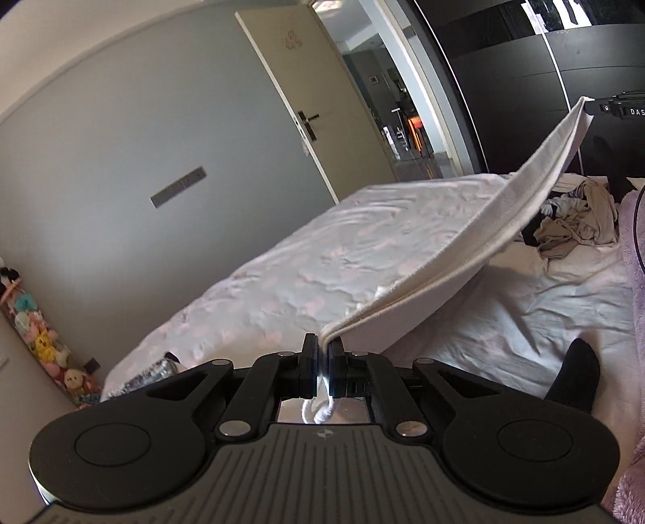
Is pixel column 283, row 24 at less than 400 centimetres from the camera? Yes.
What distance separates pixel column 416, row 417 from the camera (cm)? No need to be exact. 6 centimetres.
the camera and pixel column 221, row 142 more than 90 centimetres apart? Yes.
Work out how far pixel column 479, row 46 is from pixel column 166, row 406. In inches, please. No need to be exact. 85 inches.
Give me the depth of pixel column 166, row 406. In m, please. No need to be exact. 0.06 metres.
